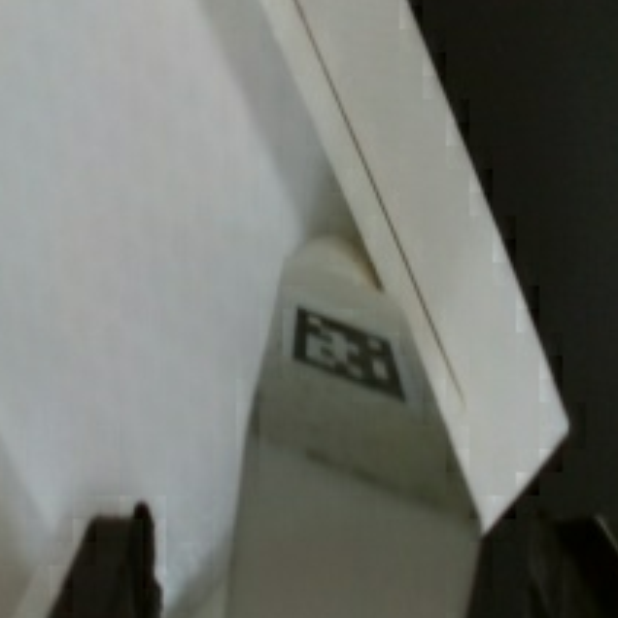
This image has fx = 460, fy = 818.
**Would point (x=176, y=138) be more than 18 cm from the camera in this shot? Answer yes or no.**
No

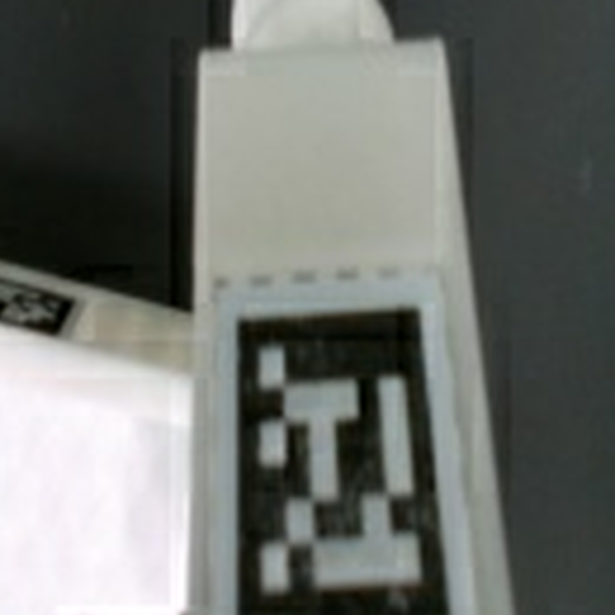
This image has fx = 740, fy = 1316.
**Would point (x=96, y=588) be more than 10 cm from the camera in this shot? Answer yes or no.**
Yes

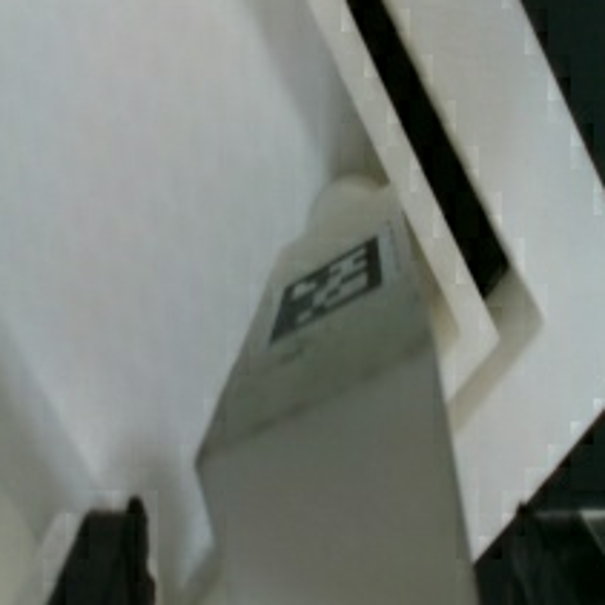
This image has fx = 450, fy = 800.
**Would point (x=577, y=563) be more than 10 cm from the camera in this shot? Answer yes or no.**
No

